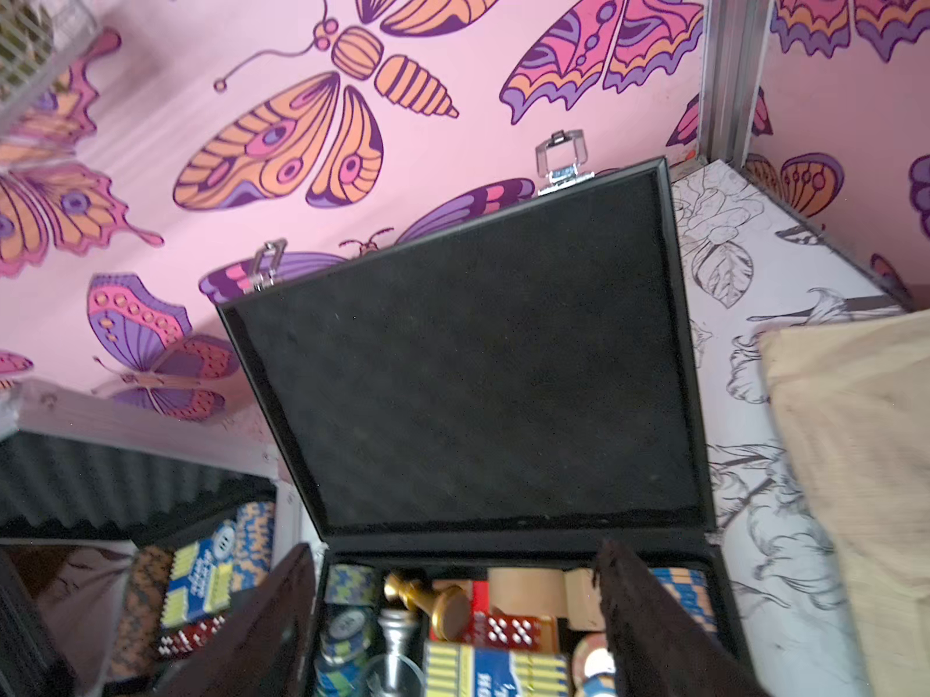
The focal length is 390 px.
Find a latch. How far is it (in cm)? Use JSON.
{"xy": [564, 178], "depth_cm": 19.9}
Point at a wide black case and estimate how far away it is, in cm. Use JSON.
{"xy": [436, 499], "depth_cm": 30.3}
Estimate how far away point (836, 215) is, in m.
0.342
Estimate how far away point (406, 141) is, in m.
0.368
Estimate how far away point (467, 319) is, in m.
0.247
